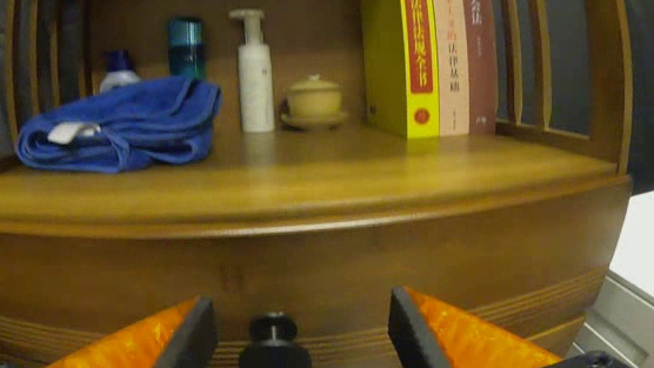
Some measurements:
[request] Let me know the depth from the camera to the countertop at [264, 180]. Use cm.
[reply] 26.0
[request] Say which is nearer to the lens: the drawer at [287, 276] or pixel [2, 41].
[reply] drawer at [287, 276]
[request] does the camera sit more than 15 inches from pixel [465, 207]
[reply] no
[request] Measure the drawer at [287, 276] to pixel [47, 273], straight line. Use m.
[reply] 0.153
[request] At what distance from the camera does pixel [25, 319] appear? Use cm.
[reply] 19.8
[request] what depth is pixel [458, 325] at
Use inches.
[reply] 4.6
